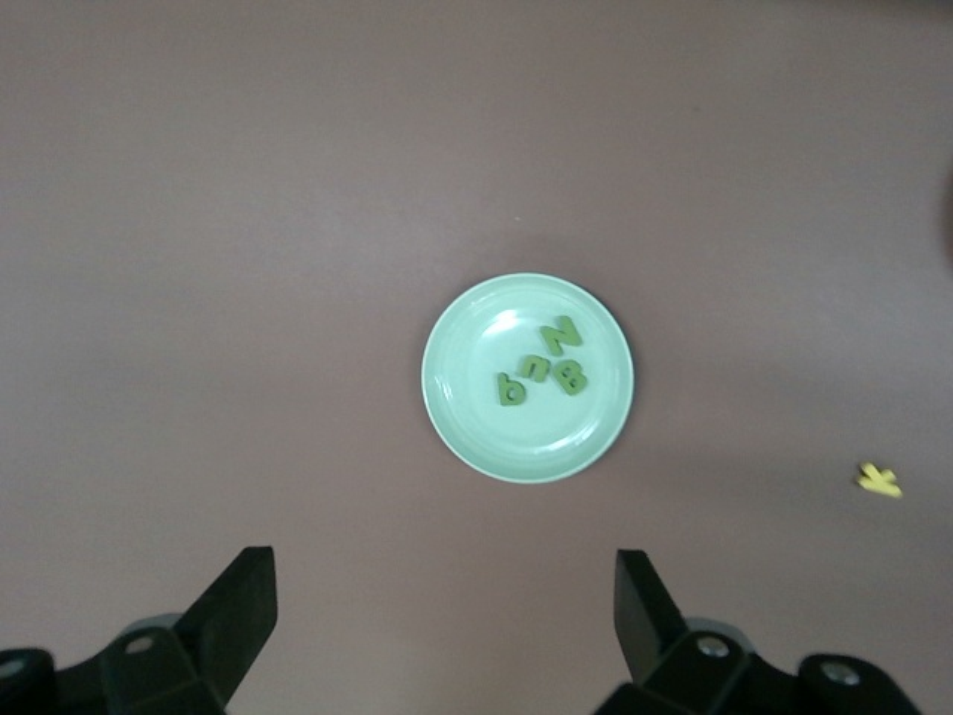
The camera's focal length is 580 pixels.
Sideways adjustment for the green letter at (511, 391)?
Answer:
right by 3.9 centimeters
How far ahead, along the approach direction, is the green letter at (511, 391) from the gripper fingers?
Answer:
40.4 centimeters
